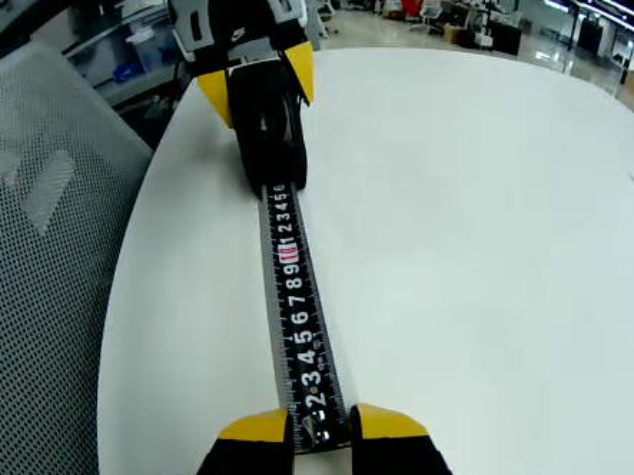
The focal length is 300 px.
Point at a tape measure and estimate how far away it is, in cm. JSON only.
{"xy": [306, 369], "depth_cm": 12.8}
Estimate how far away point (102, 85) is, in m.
0.871
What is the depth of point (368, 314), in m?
0.156
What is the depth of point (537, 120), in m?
0.296
